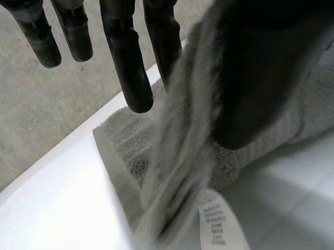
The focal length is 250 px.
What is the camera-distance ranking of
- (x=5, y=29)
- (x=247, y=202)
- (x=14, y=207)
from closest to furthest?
(x=247, y=202) < (x=14, y=207) < (x=5, y=29)

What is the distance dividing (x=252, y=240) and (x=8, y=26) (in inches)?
23.33

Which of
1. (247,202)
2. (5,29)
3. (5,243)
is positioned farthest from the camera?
(5,29)

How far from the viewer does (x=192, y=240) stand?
145 millimetres

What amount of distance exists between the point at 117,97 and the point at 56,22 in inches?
8.18

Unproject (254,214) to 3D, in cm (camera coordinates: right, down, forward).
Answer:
(4.7, 4.7, 13.4)

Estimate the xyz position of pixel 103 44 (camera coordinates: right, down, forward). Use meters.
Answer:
(-0.147, -0.189, 0.587)

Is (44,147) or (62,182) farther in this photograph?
(44,147)

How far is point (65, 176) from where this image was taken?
0.357 m

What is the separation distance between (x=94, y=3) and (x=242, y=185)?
21.81 inches

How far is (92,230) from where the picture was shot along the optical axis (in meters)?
0.211

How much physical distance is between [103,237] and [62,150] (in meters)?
0.351

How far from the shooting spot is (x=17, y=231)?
31.0 centimetres

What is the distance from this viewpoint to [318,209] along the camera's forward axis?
4.66 inches

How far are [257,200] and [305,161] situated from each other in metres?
0.035

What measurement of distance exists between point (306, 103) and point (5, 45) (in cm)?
57.3

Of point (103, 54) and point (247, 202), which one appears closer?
point (247, 202)

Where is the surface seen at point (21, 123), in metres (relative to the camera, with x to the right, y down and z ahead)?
(-0.325, -0.003, 0.549)

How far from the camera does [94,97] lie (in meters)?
0.602

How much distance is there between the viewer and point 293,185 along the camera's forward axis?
0.135 meters

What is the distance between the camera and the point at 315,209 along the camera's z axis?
0.119 meters

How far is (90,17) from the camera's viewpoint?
56.7cm

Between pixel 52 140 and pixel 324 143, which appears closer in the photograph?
pixel 324 143
